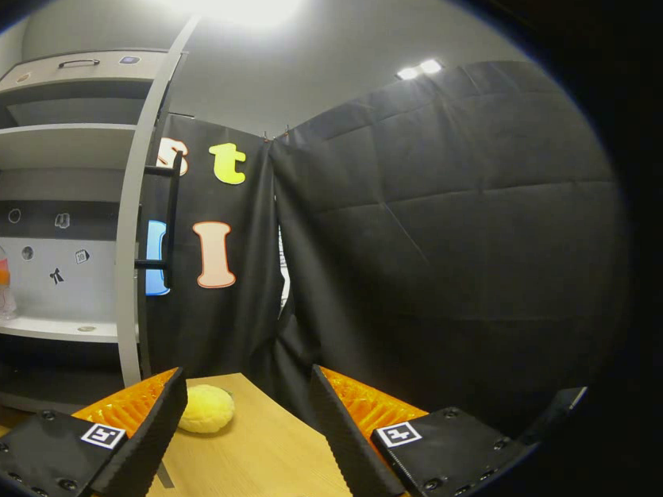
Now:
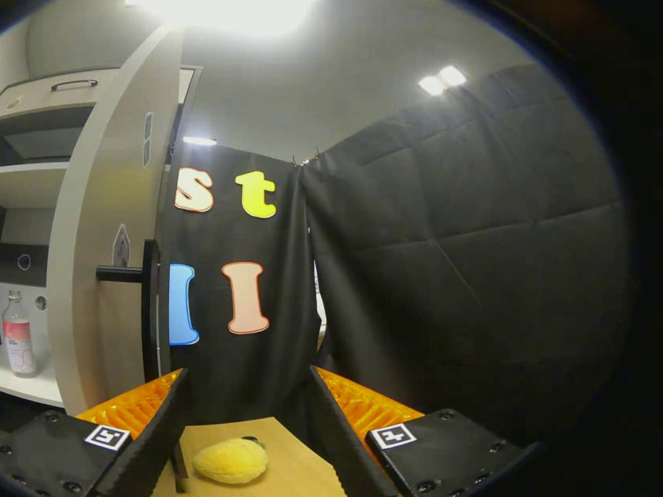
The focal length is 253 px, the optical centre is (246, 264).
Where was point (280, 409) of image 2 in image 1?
[247, 362]
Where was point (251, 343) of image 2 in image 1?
[218, 297]
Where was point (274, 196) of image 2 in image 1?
[244, 165]
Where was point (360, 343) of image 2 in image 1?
[320, 300]
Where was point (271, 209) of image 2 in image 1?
[241, 176]
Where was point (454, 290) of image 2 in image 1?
[404, 247]
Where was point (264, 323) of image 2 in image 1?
[230, 279]
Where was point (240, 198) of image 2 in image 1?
[213, 166]
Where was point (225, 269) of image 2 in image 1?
[196, 228]
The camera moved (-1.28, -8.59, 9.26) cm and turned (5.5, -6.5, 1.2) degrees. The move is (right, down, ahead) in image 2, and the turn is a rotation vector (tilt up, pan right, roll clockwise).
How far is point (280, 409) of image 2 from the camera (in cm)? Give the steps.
In image 1: (247, 362)
Lens distortion: too large to triangulate
Depth by eye ≈ 88.3 cm
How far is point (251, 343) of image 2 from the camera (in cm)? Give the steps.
In image 1: (218, 297)
Lens distortion: too large to triangulate
Depth by eye ≈ 90.6 cm
